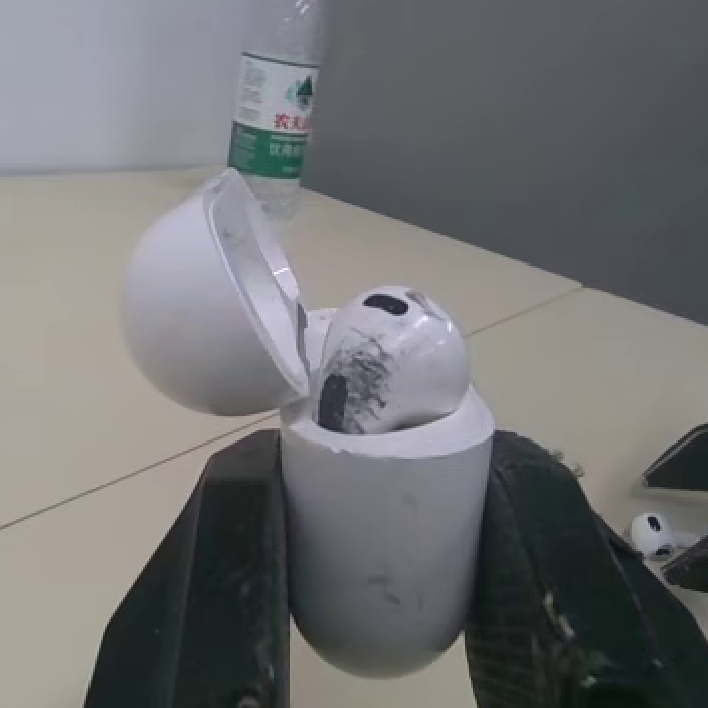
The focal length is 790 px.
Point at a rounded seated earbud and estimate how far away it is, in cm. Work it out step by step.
Position in the image: (395, 359)
Edges: (320, 360), (467, 360)
Span in the image = 467 − 320 = 147 px
True span ≈ 1.4 cm
Depth = focal length × true span ÷ span in the image = 790 × 1.4 ÷ 147 = 7.5 cm
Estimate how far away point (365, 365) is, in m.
0.071
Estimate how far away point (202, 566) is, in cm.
6.5
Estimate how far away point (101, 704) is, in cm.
6.0
